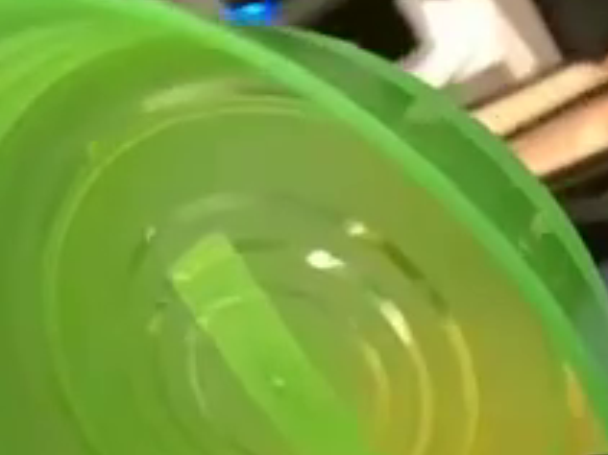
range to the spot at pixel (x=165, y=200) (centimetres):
14.2
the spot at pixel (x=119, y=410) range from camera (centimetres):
15.5
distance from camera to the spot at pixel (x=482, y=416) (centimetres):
13.1
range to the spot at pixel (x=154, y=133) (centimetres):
13.8
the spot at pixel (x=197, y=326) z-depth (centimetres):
14.4
